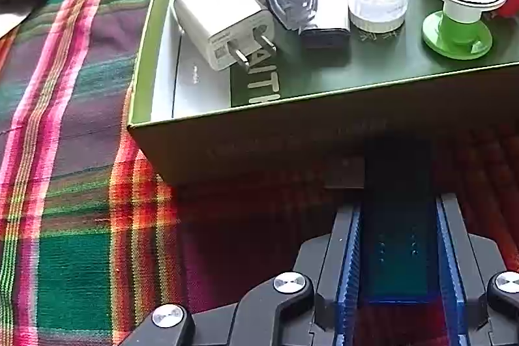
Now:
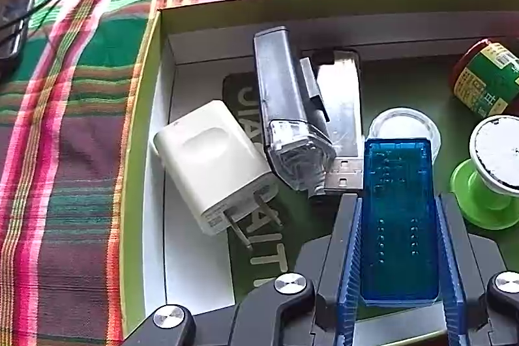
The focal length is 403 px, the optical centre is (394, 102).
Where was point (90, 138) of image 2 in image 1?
[117, 27]
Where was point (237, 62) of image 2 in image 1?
out of view
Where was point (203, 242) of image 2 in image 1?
[209, 75]
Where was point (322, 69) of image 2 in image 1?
out of view
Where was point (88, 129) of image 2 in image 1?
[116, 21]
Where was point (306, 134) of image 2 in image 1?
out of view
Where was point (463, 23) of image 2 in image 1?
out of view
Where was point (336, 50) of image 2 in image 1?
out of view
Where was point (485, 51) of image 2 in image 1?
out of view
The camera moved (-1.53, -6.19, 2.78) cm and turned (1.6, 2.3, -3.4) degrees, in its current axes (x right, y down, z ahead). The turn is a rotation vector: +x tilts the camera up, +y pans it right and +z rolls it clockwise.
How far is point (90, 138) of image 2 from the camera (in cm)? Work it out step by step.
Match in image 1: (117, 27)
Lens distortion: too large to triangulate
Estimated depth ≈ 14.5 cm
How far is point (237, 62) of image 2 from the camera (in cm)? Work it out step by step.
Match in image 1: out of view, so can't triangulate
Estimated depth ≈ 18.4 cm
